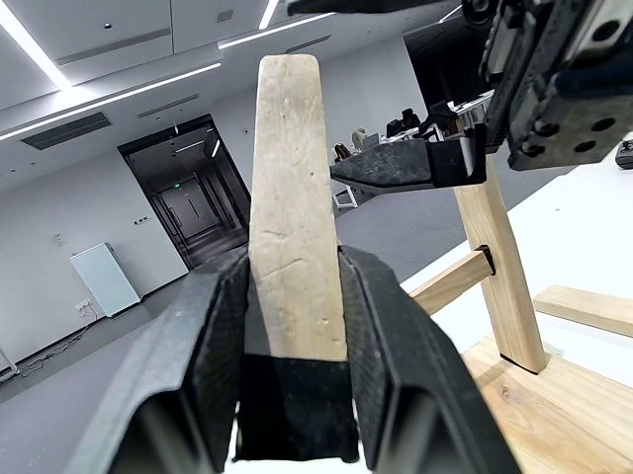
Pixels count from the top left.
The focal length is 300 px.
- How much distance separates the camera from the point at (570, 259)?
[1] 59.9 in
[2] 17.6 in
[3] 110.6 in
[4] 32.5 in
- 2
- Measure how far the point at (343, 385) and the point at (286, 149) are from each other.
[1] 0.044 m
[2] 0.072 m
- 2
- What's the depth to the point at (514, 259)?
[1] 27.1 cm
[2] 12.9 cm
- 1
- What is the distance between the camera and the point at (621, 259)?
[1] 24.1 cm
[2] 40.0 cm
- 2
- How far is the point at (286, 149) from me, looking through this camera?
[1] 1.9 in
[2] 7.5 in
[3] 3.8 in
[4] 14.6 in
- 3
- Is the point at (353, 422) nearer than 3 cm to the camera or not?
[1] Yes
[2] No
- 2
